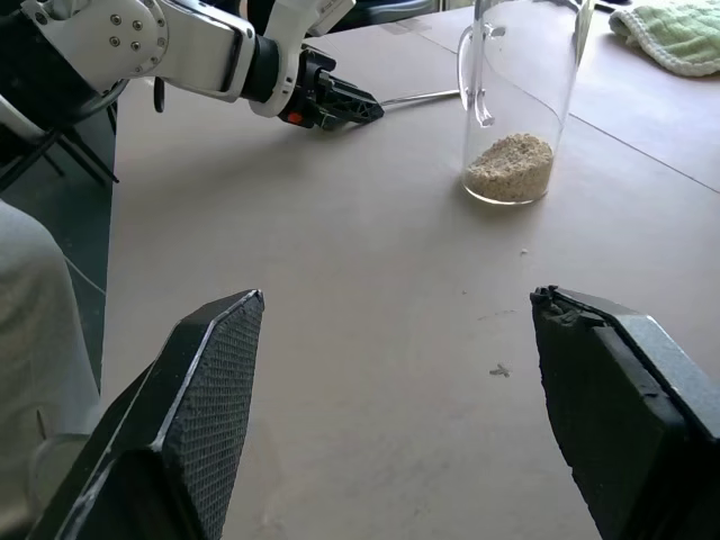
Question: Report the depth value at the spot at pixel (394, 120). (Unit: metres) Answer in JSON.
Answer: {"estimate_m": 0.420}

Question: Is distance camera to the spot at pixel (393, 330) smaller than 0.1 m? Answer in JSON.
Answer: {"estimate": false}

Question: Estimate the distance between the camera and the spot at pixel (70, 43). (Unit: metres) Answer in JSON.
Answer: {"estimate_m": 0.268}

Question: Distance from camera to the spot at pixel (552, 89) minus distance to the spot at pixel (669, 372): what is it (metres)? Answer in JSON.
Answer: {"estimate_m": 0.198}

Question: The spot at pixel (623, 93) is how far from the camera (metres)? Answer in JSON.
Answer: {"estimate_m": 0.416}

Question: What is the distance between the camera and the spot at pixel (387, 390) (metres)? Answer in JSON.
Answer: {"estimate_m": 0.211}

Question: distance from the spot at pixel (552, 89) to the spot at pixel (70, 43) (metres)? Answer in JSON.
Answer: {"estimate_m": 0.291}

